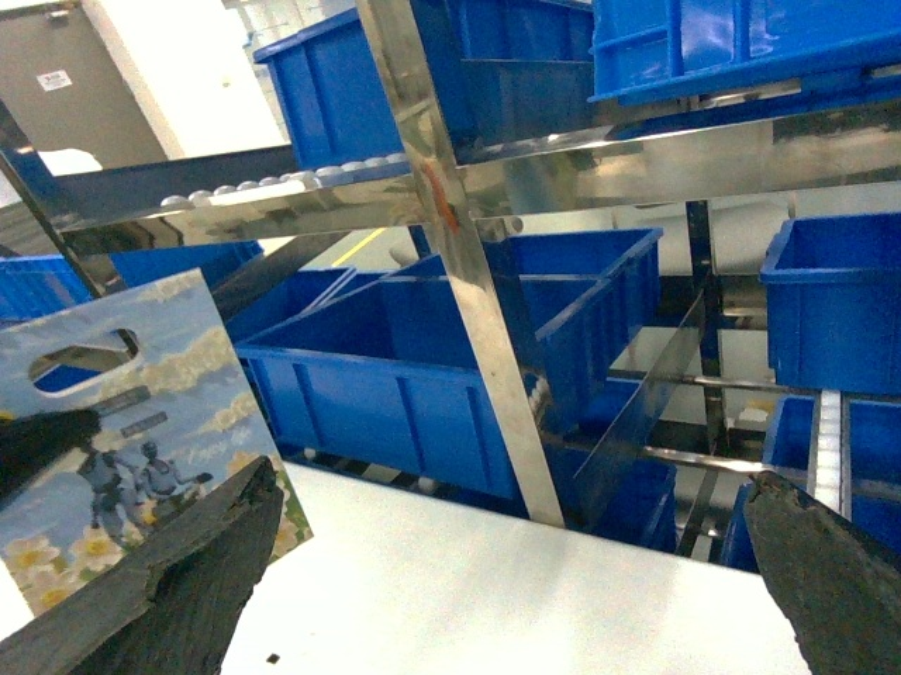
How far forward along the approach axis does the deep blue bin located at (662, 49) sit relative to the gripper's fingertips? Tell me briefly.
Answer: Still 22.3 centimeters.
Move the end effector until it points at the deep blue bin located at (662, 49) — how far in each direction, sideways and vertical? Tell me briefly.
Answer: Roughly 8.4 centimeters right and 6.1 centimeters up.
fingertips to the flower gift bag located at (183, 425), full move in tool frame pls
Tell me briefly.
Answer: It's 16.4 centimeters left, 12.2 centimeters down and 16.7 centimeters forward.
